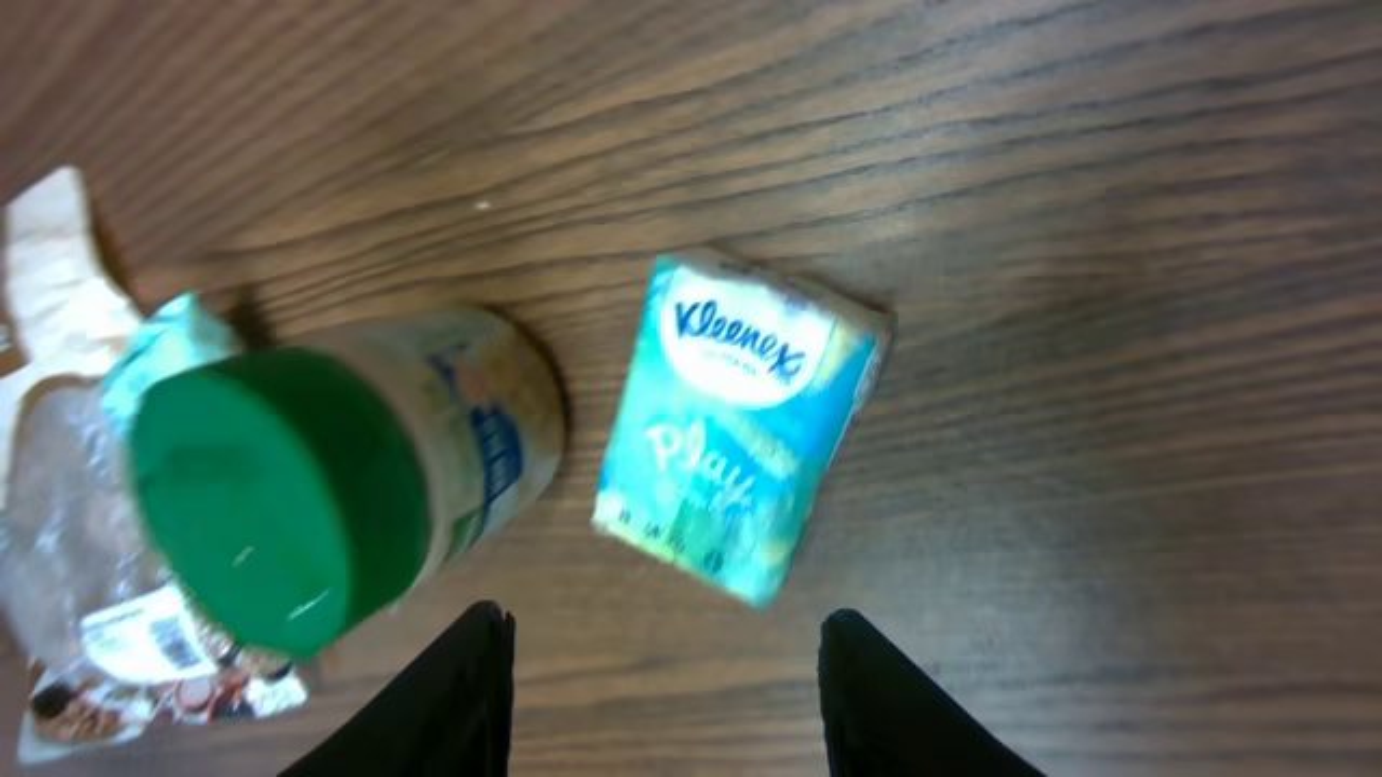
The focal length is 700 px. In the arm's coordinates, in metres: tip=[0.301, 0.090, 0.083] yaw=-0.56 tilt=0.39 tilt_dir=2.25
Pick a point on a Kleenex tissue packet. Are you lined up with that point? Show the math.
Kleenex tissue packet: pixel (761, 348)
Going straight down, the gripper lands at: (792, 464)
Error right in the picture ≈ -0.008 m
Error up in the picture ≈ 0.026 m
Picture right, in the arm's axes = (cos(yaw), sin(yaw)) = (cos(-0.56), sin(-0.56)) = (0.847, -0.531)
Picture up, in the arm's axes = (-sin(yaw), cos(yaw)) = (0.531, 0.847)
Move = error right × picture right + error up × picture up = -0.008 × (0.847, -0.531) + 0.026 × (0.531, 0.847) = (0.007, 0.026) m
New position = tip + move = (0.301, 0.090) + (0.007, 0.026) = (0.308, 0.116) m
Length of the move = √(0.007² + 0.026²) = 0.027 m
Lined up (within 0.02 m)? 0.027 ≥ 0.02, so no
